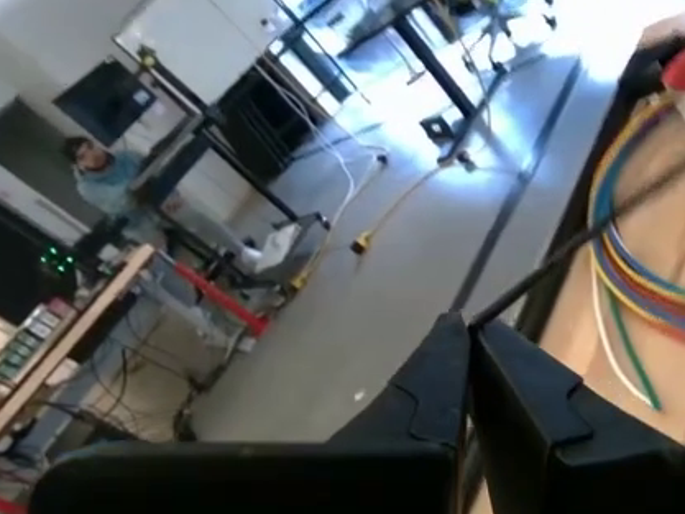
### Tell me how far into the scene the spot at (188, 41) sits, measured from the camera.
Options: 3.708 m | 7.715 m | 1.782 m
3.708 m

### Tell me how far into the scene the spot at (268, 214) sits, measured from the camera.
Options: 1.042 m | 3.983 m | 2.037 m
3.983 m

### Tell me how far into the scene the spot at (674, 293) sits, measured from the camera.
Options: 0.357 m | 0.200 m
0.357 m

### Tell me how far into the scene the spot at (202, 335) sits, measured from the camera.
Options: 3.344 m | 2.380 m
3.344 m

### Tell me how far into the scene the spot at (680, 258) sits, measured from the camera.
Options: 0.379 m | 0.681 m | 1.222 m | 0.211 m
0.379 m

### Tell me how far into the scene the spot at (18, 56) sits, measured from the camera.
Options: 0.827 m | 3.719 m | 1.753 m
3.719 m

